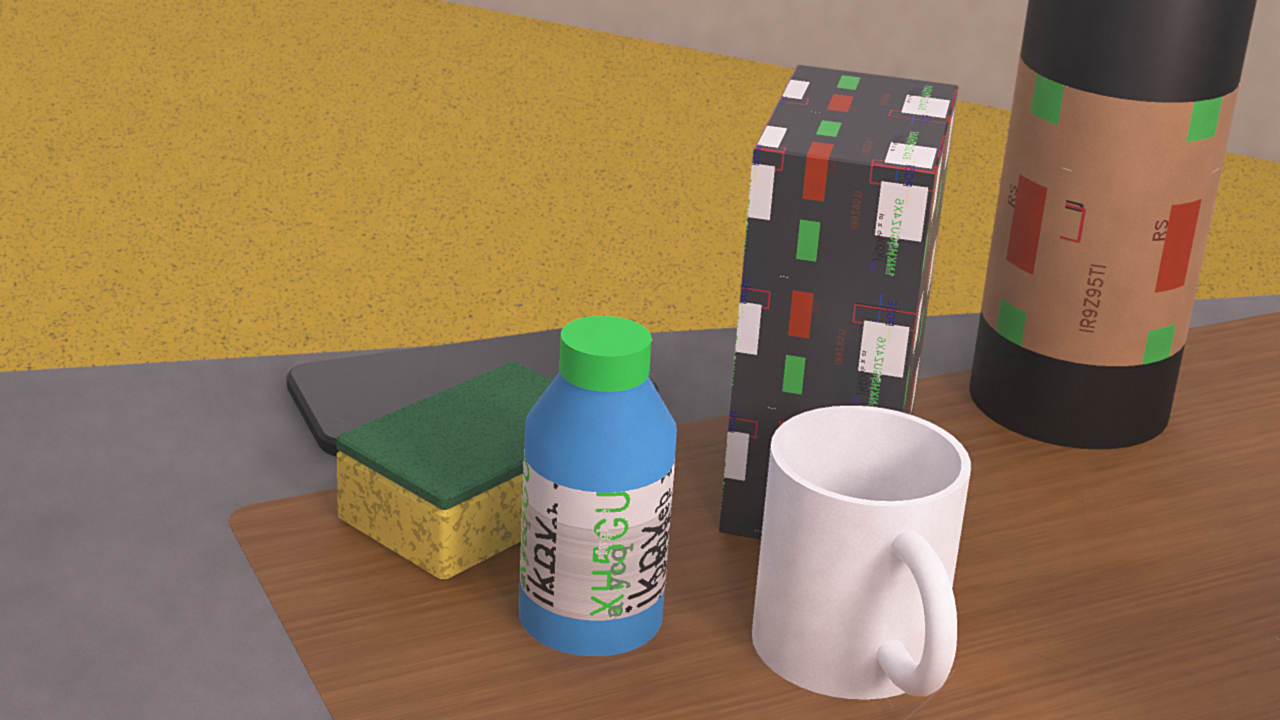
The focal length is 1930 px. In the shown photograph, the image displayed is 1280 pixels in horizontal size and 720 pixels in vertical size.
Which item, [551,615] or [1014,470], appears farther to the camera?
[1014,470]

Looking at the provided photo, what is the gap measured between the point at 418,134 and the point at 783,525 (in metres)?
3.168

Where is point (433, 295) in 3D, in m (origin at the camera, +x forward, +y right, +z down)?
(3.101, -0.331, -0.103)

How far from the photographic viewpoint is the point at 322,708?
24.96 inches

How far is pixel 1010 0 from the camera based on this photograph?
396.7 cm

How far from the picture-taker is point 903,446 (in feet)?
2.225

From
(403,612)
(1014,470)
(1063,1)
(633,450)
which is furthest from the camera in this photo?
(1014,470)

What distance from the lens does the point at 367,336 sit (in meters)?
2.959

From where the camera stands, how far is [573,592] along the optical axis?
0.657m

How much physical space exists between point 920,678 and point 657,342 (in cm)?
30.4

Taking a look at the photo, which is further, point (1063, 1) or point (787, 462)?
point (1063, 1)

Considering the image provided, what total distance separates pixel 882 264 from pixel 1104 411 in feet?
0.591

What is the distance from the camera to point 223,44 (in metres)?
4.145

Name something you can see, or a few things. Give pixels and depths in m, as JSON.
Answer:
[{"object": "box", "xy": [833, 261], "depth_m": 0.683}, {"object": "bottle", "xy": [597, 495], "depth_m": 0.638}]

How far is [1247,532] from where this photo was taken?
76.6 cm

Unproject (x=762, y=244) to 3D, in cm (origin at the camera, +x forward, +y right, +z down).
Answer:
(68.6, 4.3, -4.1)

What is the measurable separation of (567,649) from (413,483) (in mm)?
83

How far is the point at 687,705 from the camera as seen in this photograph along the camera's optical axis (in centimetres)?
64.6
